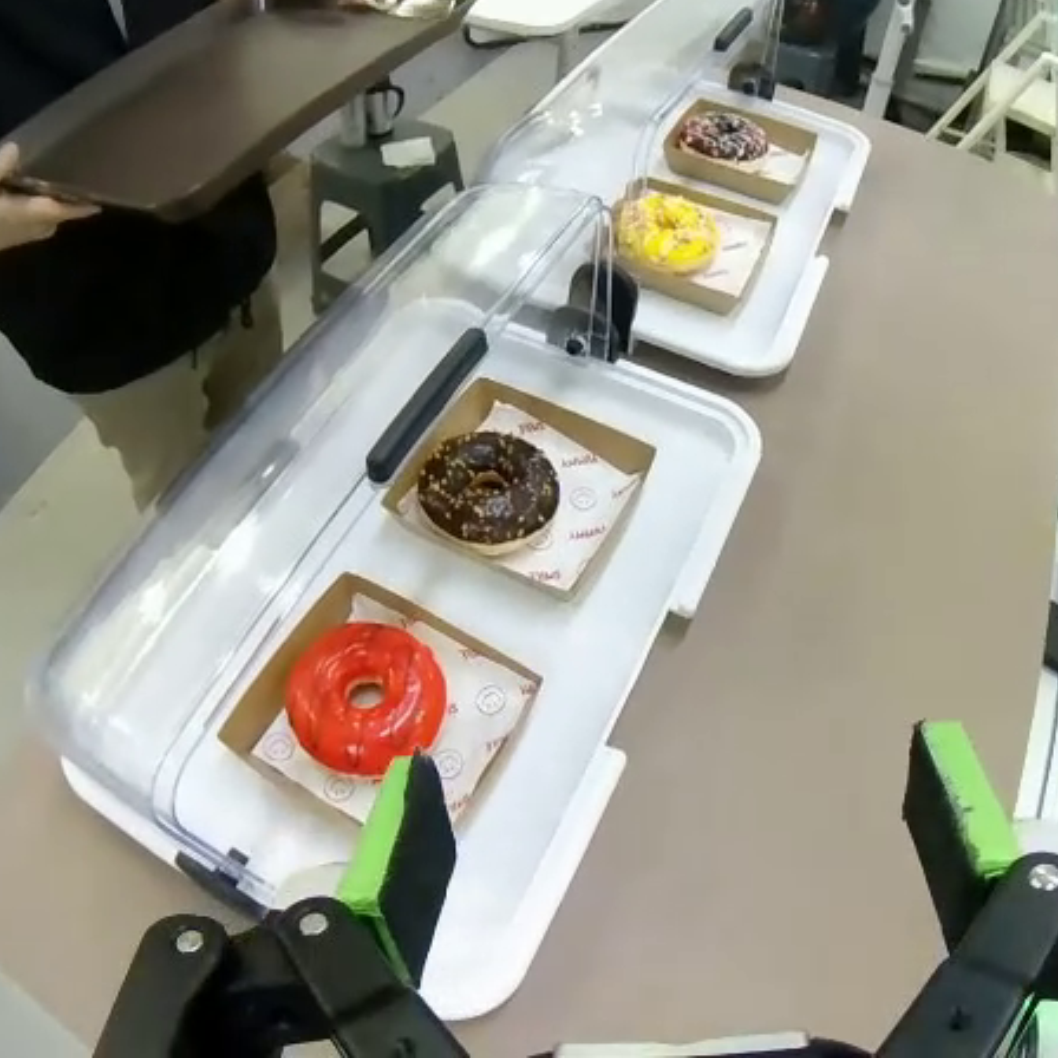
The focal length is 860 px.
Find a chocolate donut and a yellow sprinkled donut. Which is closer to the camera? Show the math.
Chocolate donut: at (490, 490), depth: about 55.0 cm
Yellow sprinkled donut: at (667, 232), depth: about 72.0 cm
Compare the depths: 55.0 < 72.0
Closer: chocolate donut
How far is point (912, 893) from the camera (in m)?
0.45
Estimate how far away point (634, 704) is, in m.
0.51
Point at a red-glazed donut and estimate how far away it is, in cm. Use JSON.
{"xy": [353, 738], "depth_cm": 44.2}
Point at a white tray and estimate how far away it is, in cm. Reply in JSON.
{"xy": [525, 832], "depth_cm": 44.7}
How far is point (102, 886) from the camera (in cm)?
40.6
